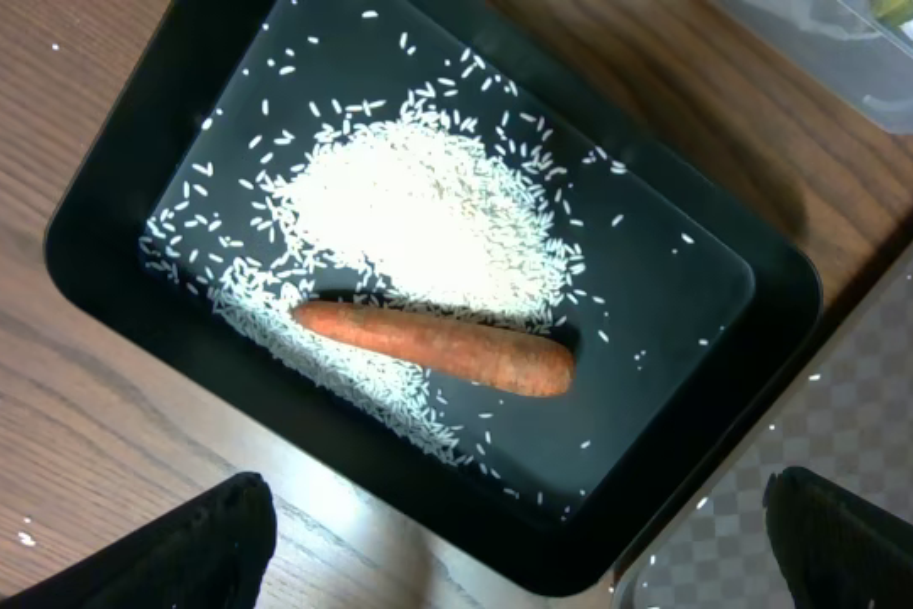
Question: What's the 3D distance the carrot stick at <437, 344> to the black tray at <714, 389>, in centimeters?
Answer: 12.8 centimeters

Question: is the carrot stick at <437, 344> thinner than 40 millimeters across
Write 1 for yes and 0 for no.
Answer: 1

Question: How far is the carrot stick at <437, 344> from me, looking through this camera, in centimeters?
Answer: 24.1 centimeters

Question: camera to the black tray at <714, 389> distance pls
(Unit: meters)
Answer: 0.251 meters

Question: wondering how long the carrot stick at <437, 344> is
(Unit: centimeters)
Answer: 13.0 centimeters

